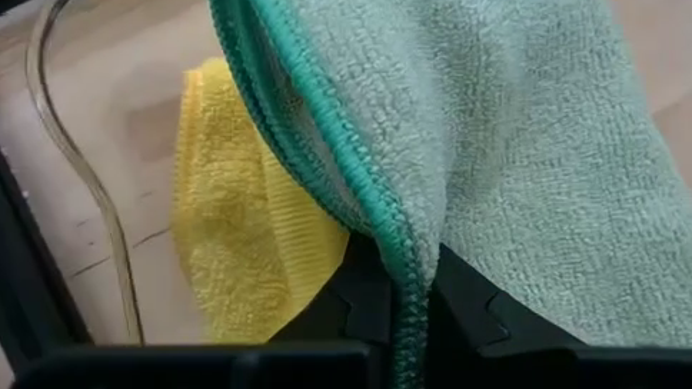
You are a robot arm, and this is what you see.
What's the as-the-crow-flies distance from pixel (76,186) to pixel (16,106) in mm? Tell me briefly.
Estimated: 44 mm.

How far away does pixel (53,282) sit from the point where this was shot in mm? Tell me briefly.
It's 193 mm away.

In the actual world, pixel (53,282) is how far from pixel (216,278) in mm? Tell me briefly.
The distance is about 77 mm.

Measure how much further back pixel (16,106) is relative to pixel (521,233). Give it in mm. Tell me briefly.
My estimate is 72 mm.

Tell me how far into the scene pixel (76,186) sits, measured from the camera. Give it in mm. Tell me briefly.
Approximately 199 mm.

